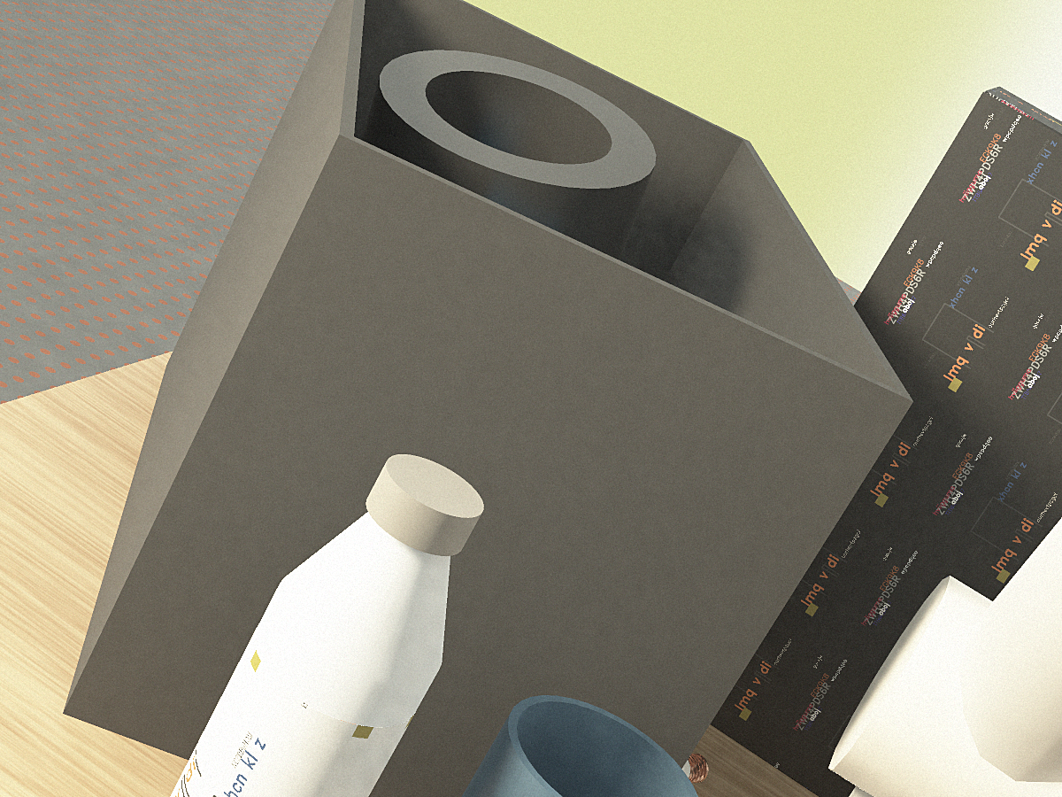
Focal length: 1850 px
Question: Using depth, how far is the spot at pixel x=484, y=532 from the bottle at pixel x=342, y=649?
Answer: 104 millimetres.

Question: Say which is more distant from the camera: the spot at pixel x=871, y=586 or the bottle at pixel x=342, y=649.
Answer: The spot at pixel x=871, y=586.

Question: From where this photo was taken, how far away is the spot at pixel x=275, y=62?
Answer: 4283 millimetres.

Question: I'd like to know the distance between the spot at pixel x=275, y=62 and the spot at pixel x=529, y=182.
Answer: 3724 millimetres.

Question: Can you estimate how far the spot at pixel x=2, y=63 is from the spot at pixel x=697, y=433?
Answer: 3015 millimetres.

